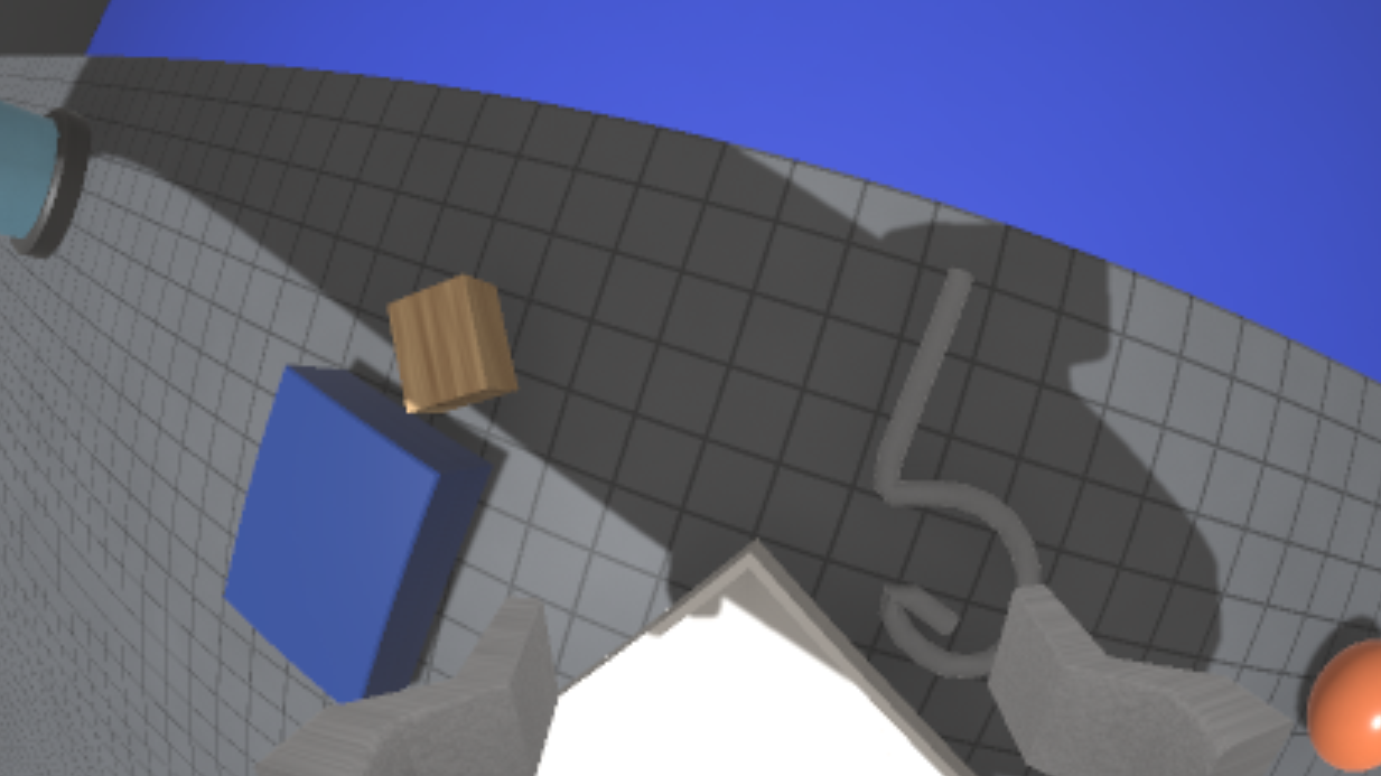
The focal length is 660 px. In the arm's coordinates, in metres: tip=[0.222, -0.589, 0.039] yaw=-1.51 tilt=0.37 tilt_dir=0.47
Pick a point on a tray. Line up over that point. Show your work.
Tray: at (730, 757)
Where the gripper would land: (798, 558)
Gap right in the picture ≈ -0.017 m
Gap up in the picture ≈ -0.060 m
Picture right, in the arm's axes = (cos(yaw), sin(yaw)) = (cos(-1.51), sin(-1.51)) = (0.061, -0.998)
Picture up, in the arm's axes = (-sin(yaw), cos(yaw)) = (0.998, 0.061)
Move = gap right · picture right + gap up · picture up = -0.017 · (0.061, -0.998) + (-0.060) · (0.998, 0.061) = (-0.061, 0.013) m
Target = tip + move = (0.222, -0.589) + (-0.061, 0.013) = (0.161, -0.576) m
Length of the move = √((-0.061)² + 0.013²) = 0.062 m
Already lined up (within 0.02 m)? 0.062 ≥ 0.02, so no
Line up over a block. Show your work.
Block: at (451, 347)
Where the gripper would land: (798, 558)
Gap right in the picture ≈ -0.090 m
Gap up in the picture ≈ 0.056 m
Picture right, in the arm's axes = (cos(yaw), sin(yaw)) = (cos(-1.51), sin(-1.51)) = (0.061, -0.998)
Picture up, in the arm's axes = (-sin(yaw), cos(yaw)) = (0.998, 0.061)
Move = gap right · picture right + gap up · picture up = -0.090 · (0.061, -0.998) + 0.056 · (0.998, 0.061) = (0.050, 0.093) m
Target = tip + move = (0.222, -0.589) + (0.050, 0.093) = (0.272, -0.496) m
Length of the move = √(0.050² + 0.093²) = 0.106 m
Already lined up (within 0.02 m)? 0.106 ≥ 0.02, so no
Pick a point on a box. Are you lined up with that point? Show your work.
Box: at (351, 532)
Where the gripper would land: (798, 558)
Gap right in the picture ≈ -0.116 m
Gap up in the picture ≈ 0.005 m
Picture right, in the arm's axes = (cos(yaw), sin(yaw)) = (cos(-1.51), sin(-1.51)) = (0.061, -0.998)
Picture up, in the arm's axes = (-sin(yaw), cos(yaw)) = (0.998, 0.061)
Move = gap right · picture right + gap up · picture up = -0.116 · (0.061, -0.998) + 0.005 · (0.998, 0.061) = (-0.002, 0.116) m
Target = tip + move = (0.222, -0.589) + (-0.002, 0.116) = (0.220, -0.473) m
Length of the move = √((-0.002)² + 0.116²) = 0.116 m
Lined up (within 0.02 m)? 0.116 ≥ 0.02, so no
